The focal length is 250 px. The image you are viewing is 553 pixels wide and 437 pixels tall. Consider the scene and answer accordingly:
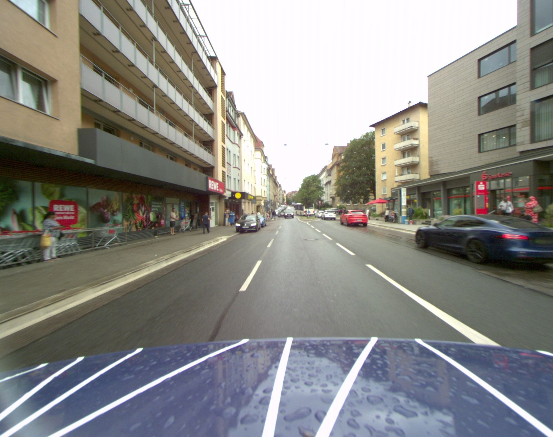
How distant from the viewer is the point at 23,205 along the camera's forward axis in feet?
28.1

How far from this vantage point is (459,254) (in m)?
7.51

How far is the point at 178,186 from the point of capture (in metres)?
16.1

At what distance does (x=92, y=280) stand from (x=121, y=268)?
126 cm

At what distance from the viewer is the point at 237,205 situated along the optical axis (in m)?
37.2

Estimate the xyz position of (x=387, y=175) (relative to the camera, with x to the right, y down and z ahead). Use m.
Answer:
(20.29, -7.84, 44.28)

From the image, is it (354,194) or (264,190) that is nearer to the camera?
(354,194)

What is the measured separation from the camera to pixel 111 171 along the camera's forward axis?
9.75 metres

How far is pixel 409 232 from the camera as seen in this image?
17.4 m

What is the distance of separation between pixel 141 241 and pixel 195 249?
5430mm

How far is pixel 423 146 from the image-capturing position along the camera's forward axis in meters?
37.5

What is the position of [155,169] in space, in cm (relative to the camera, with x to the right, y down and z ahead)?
(-592, -244, 1265)

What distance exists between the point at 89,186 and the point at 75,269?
4.97m

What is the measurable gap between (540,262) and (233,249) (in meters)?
10.1

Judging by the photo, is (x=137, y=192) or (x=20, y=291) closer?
(x=20, y=291)

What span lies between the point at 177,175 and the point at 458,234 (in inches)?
555

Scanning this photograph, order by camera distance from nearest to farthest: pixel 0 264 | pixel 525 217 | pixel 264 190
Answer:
pixel 0 264 < pixel 525 217 < pixel 264 190

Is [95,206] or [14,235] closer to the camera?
[14,235]

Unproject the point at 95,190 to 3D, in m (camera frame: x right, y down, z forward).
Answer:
(-7.92, -1.22, 11.43)

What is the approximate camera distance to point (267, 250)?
10.7 m

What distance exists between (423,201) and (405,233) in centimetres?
1428

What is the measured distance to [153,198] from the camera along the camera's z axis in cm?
1607

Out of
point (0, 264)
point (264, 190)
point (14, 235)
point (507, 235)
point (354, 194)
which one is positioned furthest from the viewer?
point (264, 190)
